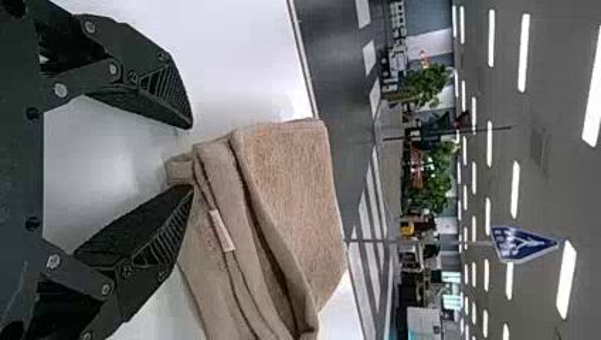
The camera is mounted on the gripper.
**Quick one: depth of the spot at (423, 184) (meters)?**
about 10.25 m

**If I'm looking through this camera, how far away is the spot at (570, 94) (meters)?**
about 3.72 m

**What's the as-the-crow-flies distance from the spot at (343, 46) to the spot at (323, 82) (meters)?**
about 1.35 m

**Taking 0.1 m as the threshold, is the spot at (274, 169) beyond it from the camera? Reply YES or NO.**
YES

